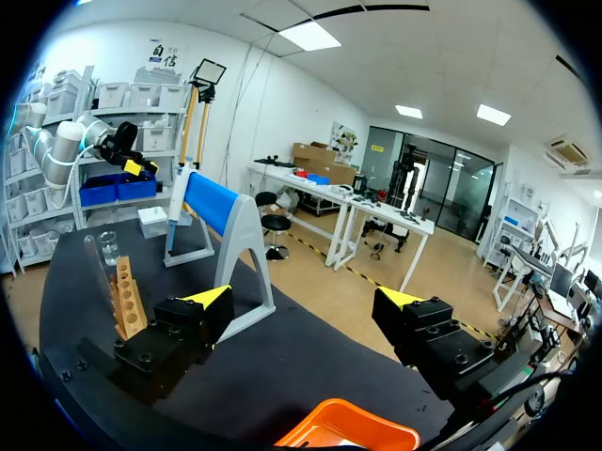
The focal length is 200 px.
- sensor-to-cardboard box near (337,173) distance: 132 inches.
